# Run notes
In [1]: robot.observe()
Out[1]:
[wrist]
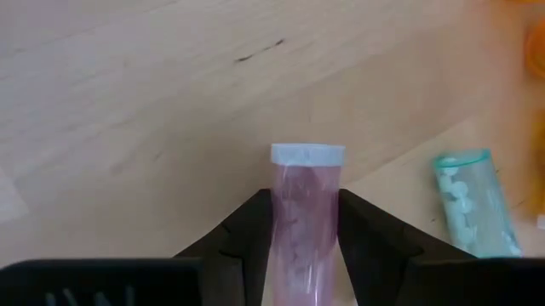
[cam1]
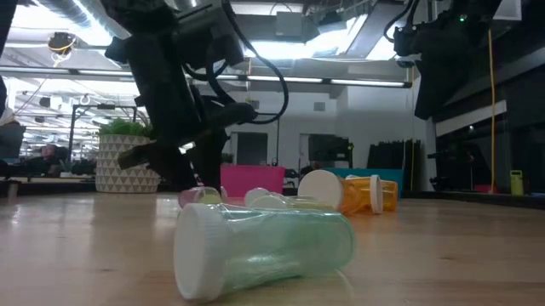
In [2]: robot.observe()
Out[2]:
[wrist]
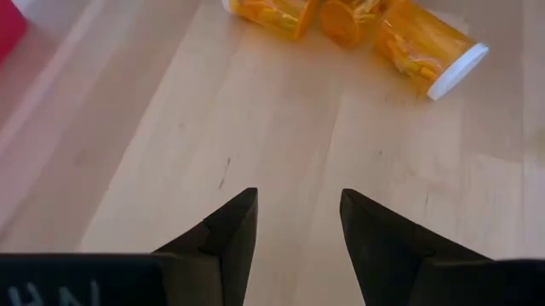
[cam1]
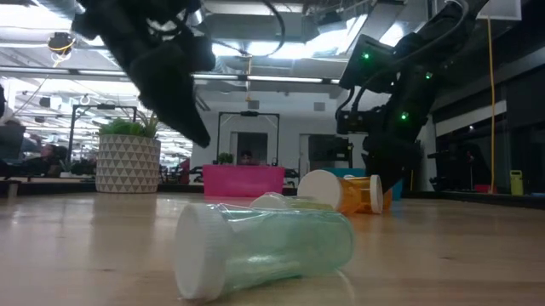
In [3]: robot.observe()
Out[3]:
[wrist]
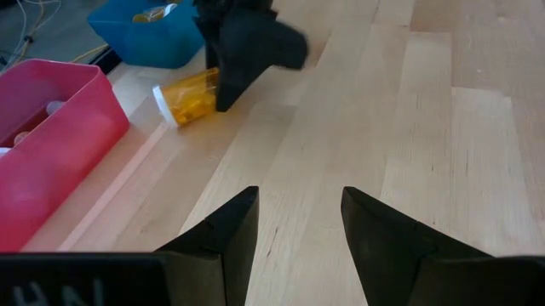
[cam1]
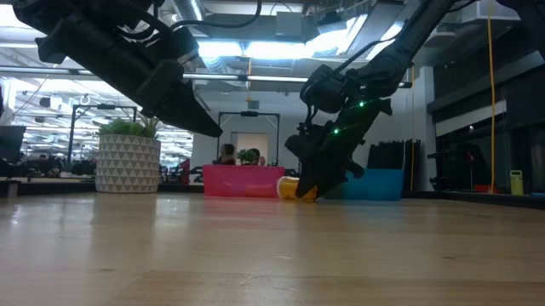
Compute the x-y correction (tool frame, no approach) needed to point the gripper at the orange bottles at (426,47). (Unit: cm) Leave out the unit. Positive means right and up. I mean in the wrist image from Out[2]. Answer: [10.1, 6.3]
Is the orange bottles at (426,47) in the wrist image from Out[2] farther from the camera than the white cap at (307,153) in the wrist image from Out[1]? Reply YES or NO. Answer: YES
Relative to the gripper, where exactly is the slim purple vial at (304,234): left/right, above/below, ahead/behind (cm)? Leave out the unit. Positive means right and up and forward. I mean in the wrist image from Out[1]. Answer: [0.1, -0.5, -1.3]
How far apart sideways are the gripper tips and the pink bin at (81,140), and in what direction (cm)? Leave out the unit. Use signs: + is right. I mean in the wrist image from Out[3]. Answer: -19.4
